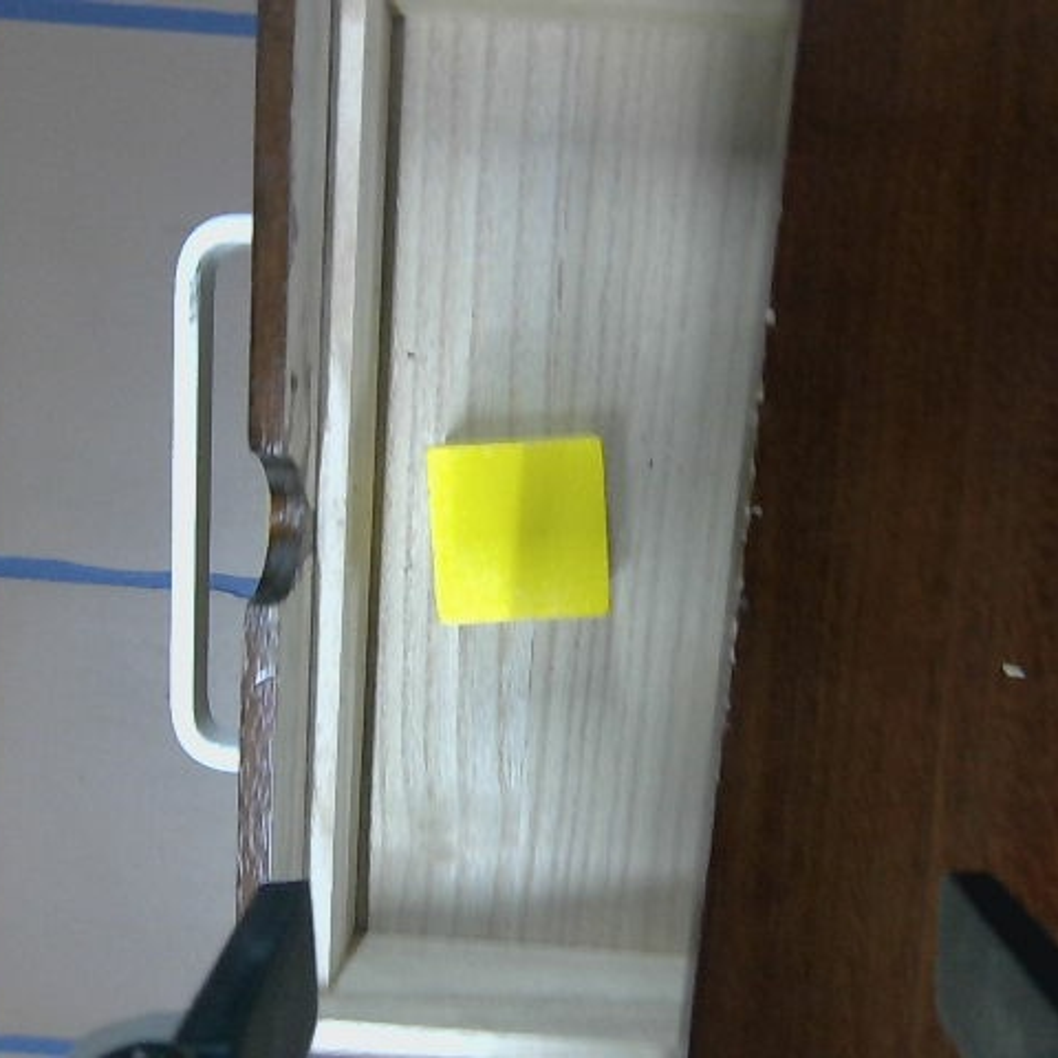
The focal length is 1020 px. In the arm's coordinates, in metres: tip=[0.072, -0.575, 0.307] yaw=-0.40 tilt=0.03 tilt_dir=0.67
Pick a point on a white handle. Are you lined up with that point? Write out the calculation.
White handle: pixel (228, 232)
Where the gripper would land: (574, 657)
Error right in the picture ≈ -0.098 m
Error up in the picture ≈ 0.133 m
Picture right, in the arm's axes = (cos(yaw), sin(yaw)) = (cos(-0.40), sin(-0.40)) = (0.921, -0.389)
Picture up, in the arm's axes = (-sin(yaw), cos(yaw)) = (0.389, 0.921)
Move = error right · picture right + error up · picture up = -0.098 · (0.921, -0.389) + 0.133 · (0.389, 0.921) = (-0.039, 0.161) m
New position = tip + move = (0.072, -0.575) + (-0.039, 0.161) = (0.033, -0.414) m
Length of the move = √((-0.039)² + 0.161²) = 0.166 m
Lined up (within 0.02 m)? 0.166 ≥ 0.02, so no
